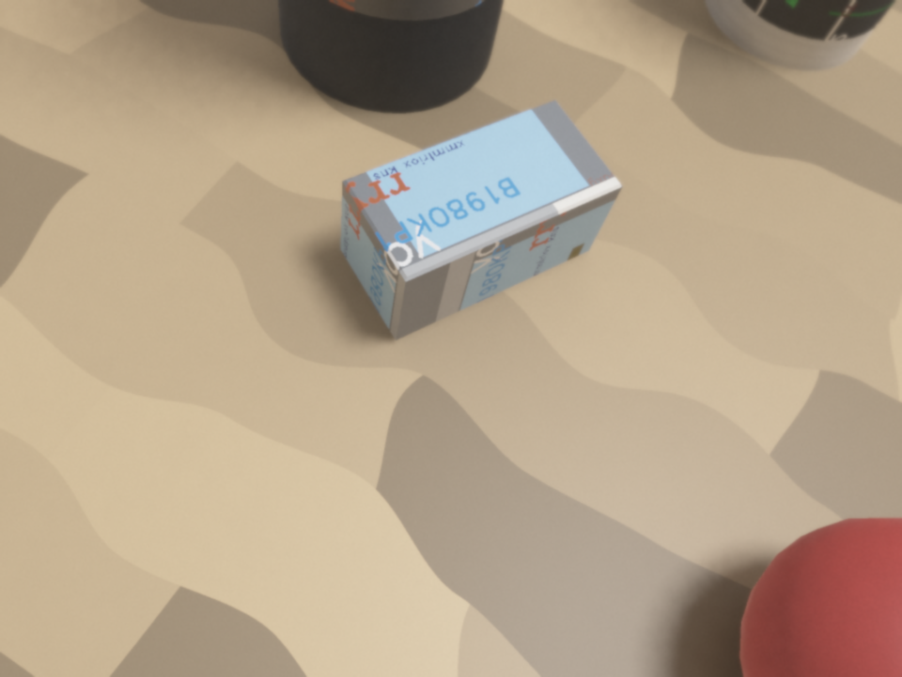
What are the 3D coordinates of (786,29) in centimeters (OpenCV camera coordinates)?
(12.3, -11.3, 29.7)

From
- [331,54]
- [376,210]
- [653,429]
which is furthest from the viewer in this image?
[331,54]

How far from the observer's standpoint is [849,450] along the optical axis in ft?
0.790

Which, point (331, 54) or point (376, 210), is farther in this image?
point (331, 54)

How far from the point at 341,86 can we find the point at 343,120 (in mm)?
11

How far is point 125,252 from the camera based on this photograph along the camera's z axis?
0.238m

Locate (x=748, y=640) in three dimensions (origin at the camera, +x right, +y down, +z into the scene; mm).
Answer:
(68, 69, 185)

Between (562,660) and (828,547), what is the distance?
7.0 centimetres

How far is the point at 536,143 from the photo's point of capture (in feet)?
0.758

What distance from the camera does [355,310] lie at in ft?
0.786

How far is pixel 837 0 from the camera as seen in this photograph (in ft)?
0.925

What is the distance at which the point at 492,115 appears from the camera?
28.0cm

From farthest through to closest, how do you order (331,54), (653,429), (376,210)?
1. (331,54)
2. (653,429)
3. (376,210)

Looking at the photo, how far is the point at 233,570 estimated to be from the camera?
0.203 meters

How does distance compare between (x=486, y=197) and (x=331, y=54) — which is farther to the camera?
(x=331, y=54)

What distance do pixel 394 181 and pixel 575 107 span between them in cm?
9.9

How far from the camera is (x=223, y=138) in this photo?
26.1cm

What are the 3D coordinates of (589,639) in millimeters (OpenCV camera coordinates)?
(35, 77, 207)

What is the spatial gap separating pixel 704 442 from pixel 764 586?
2.17 inches

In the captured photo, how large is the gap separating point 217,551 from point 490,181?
4.74 inches

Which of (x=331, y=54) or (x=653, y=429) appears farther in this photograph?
(x=331, y=54)

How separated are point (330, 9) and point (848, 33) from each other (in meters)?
0.190

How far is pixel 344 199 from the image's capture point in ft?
0.731
